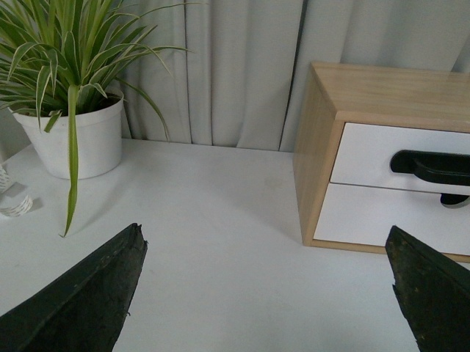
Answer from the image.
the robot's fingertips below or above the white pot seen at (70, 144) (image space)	Below.
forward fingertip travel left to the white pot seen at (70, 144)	29.4 cm.
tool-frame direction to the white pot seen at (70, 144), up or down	Down.
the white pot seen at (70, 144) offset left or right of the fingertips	Left: 23.5 cm.
